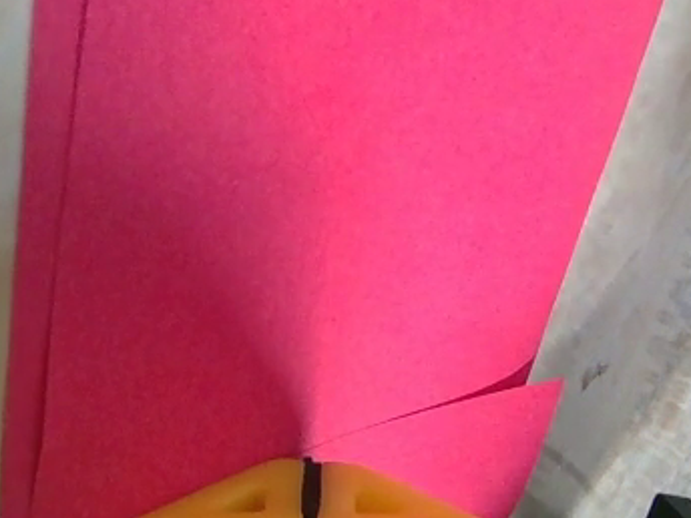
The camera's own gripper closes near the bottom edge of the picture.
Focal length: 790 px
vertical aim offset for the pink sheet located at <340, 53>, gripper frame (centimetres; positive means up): 5.4
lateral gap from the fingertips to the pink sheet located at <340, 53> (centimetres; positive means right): 0.3
